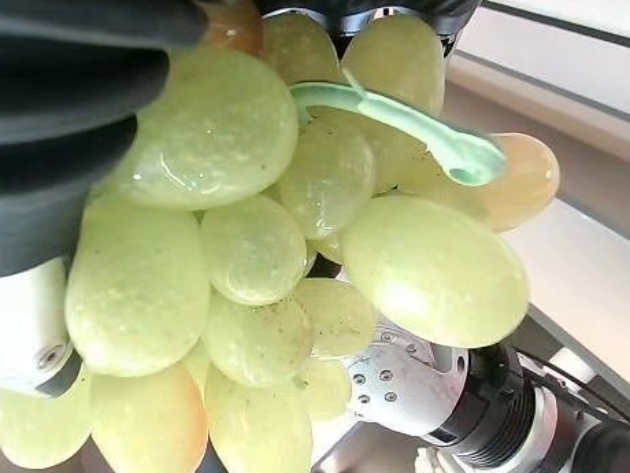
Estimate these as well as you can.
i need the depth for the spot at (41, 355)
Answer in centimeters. ~7.2 centimeters
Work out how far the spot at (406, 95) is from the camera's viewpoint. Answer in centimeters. ~9.9 centimeters
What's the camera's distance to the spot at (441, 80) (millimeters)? ~106 millimeters
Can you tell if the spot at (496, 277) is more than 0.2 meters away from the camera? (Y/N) N
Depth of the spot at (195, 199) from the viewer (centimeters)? ~7.7 centimeters
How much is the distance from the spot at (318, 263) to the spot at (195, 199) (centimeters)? ~5.1 centimeters
